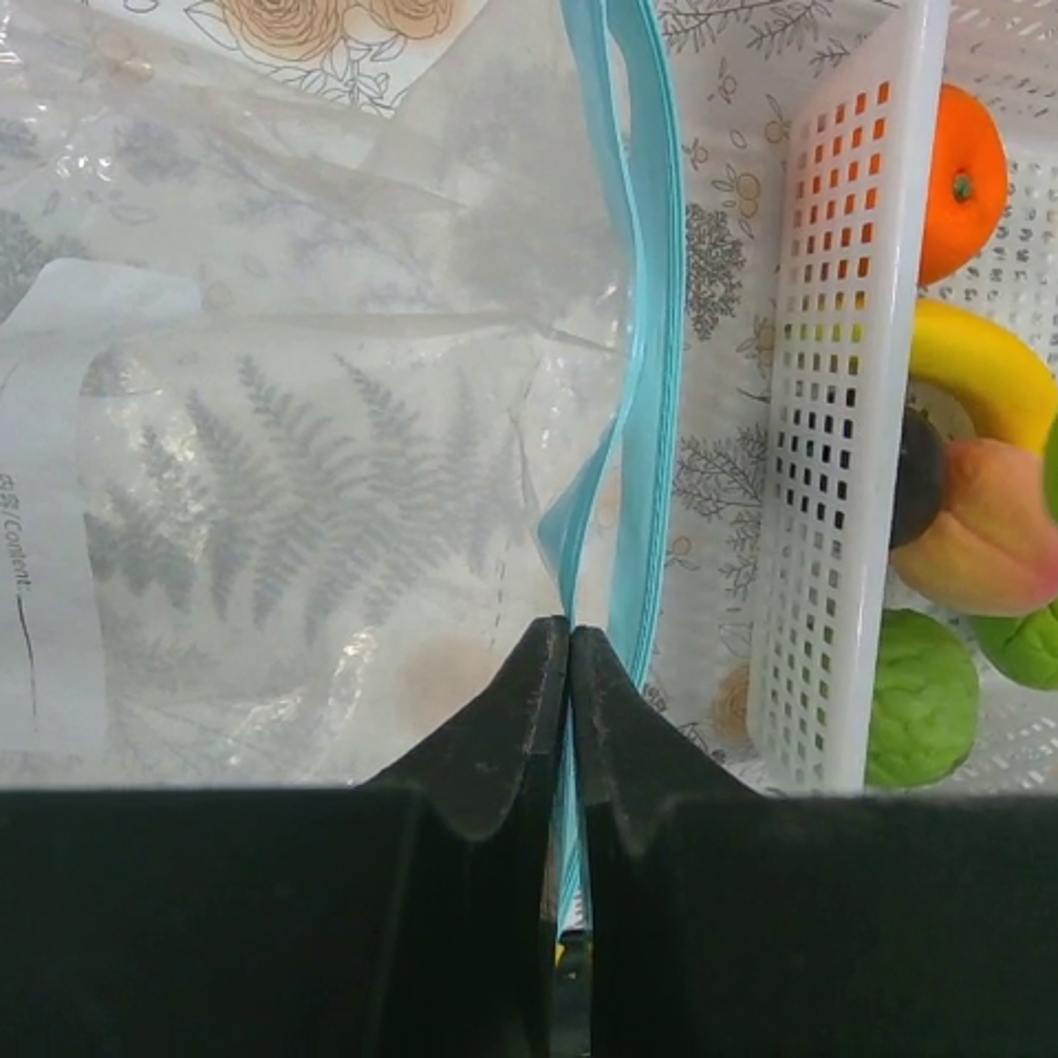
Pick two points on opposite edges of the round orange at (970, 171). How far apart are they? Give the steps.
True span ≈ 5.8 cm
Edges: (959, 267), (978, 103)
Span in the image = √((978 - 959)² + (267 - 103)²) = 165 px
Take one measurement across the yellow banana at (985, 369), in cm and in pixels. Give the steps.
True span ≈ 3.5 cm
Edges: (959, 402), (1014, 336)
Span in the image = √((1014 - 959)² + (402 - 336)²) = 86 px
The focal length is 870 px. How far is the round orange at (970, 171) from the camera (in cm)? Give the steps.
Depth = focal length × true span / span in the image = 870 × 5.8 / 165 = 30.6 cm
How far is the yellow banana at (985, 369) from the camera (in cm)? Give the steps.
Depth = focal length × true span / span in the image = 870 × 3.5 / 86 = 35.4 cm
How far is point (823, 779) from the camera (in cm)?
29.6
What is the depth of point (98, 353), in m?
0.26
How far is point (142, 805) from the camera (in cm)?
3.4
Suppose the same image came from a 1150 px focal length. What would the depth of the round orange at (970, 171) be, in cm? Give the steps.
Depth = focal length × true span / span in the image = 1150 × 5.8 / 165 = 40.4 cm
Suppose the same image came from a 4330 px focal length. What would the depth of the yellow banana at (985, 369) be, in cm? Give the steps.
Depth = focal length × true span / span in the image = 4330 × 3.5 / 86 = 176.2 cm
